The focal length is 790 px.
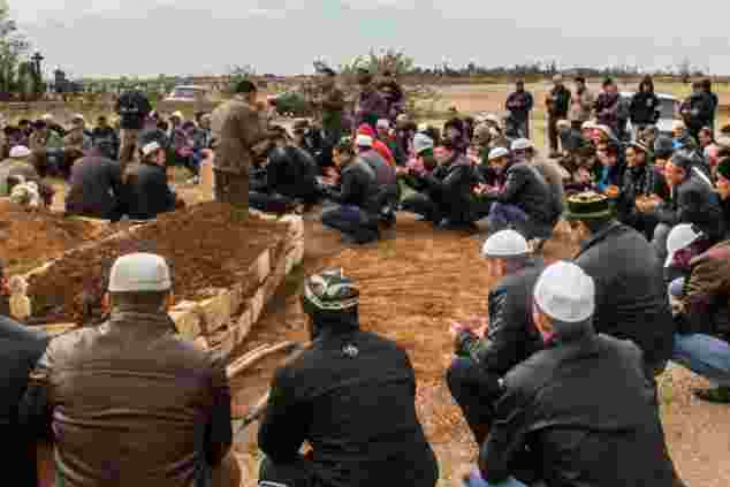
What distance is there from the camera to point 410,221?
35.8 ft

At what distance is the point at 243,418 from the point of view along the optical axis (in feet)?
16.6

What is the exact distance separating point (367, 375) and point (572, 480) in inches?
36.4

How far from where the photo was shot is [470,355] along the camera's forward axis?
4228 mm

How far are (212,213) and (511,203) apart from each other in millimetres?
3221

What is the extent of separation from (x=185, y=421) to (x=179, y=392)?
0.12 metres

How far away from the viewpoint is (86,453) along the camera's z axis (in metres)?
3.01

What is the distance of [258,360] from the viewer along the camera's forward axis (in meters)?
6.00

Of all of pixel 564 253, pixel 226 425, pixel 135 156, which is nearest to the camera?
pixel 226 425

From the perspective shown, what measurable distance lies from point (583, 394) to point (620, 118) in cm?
1277

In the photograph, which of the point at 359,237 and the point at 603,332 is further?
the point at 359,237

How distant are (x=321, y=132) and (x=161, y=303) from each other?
1159 centimetres

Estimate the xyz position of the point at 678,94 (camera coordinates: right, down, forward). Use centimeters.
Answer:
(1242, -588, 2998)

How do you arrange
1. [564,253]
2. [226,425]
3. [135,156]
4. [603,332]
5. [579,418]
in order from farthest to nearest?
[135,156] > [564,253] > [603,332] > [226,425] > [579,418]

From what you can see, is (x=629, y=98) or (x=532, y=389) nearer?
(x=532, y=389)

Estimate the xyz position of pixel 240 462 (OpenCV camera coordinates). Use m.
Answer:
(-0.69, 1.22, 4.56)

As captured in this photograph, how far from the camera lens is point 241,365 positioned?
563 centimetres

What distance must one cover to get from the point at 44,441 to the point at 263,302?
3.99 metres

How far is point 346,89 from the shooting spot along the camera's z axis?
1892cm

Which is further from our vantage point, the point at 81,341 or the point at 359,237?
the point at 359,237

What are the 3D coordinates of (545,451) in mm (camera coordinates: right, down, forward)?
(641, 740, 2786)

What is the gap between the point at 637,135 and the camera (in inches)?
494

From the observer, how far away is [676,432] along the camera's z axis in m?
4.73
